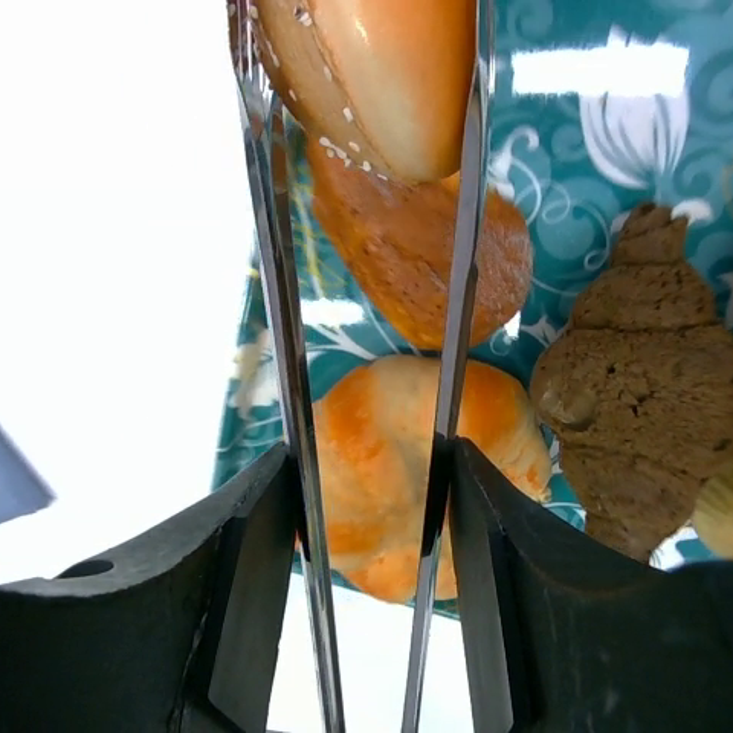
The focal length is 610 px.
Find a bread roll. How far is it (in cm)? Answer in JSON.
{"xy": [370, 75], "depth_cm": 10.3}
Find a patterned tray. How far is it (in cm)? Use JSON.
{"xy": [723, 110], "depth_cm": 19.0}
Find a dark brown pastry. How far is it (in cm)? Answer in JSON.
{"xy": [642, 388], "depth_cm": 18.7}
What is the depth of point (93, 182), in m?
0.227
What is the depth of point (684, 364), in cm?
18.4
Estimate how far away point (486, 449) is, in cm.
21.7
